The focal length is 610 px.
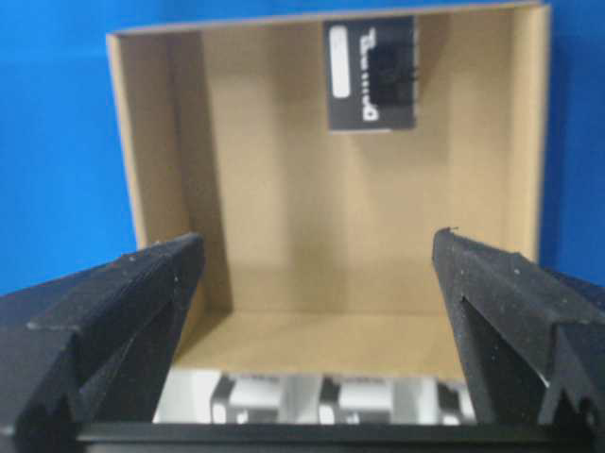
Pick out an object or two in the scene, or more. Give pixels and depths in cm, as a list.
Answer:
- lone box (371, 76): 31.7 cm

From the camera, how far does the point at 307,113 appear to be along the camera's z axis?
38.2cm

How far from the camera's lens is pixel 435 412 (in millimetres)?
425

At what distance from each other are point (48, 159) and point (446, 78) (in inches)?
10.59

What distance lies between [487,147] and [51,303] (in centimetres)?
32.5

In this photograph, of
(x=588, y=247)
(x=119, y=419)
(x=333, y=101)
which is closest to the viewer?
(x=119, y=419)

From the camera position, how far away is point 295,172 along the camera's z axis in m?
0.397

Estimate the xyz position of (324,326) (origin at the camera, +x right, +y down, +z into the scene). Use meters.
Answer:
(0.018, 0.063, 0.422)

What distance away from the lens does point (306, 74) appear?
373 millimetres

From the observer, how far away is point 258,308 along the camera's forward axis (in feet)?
1.439

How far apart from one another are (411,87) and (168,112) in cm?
15.5

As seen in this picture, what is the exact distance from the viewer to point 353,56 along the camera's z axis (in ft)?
1.032

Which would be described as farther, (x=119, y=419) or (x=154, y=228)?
(x=154, y=228)

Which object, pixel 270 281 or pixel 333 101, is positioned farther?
pixel 270 281

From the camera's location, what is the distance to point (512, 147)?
0.372 metres

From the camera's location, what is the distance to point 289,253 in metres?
0.419

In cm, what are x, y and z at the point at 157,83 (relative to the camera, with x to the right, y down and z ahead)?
(-8.4, -9.1, 36.8)

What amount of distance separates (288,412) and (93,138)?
23.2 cm
